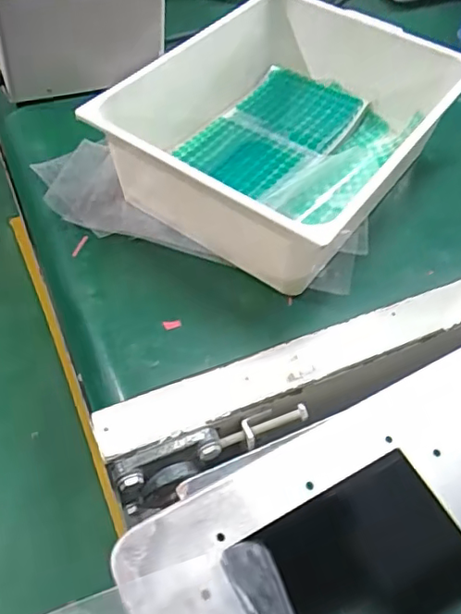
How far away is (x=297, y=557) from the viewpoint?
16.26 inches

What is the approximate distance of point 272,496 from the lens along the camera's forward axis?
331 millimetres

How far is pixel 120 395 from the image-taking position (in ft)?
1.658

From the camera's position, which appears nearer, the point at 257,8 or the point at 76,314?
the point at 76,314

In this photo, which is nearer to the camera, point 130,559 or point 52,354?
point 130,559

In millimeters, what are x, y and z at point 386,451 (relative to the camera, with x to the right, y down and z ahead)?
(95, 88, 351)

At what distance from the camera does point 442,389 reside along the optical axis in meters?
0.378

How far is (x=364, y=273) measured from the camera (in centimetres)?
60.3

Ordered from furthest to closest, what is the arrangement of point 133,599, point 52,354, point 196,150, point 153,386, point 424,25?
1. point 52,354
2. point 424,25
3. point 196,150
4. point 153,386
5. point 133,599

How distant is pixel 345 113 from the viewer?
73.4cm

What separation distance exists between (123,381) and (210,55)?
40.1 centimetres

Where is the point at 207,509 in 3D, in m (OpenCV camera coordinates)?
(-0.013, 0.115, 0.325)

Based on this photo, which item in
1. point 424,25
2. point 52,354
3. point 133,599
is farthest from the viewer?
point 52,354

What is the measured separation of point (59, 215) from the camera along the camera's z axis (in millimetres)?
609

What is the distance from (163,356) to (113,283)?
0.097m

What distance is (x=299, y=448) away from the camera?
348mm

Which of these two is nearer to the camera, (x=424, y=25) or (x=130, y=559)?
(x=130, y=559)

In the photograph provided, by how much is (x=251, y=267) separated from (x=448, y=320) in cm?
20.1

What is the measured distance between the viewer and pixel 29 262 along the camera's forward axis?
5.147ft

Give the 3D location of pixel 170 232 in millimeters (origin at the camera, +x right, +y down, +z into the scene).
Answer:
(-64, -80, 611)

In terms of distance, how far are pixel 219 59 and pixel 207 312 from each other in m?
0.325

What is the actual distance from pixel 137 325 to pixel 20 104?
14.87 inches

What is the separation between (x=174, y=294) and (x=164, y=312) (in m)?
0.023
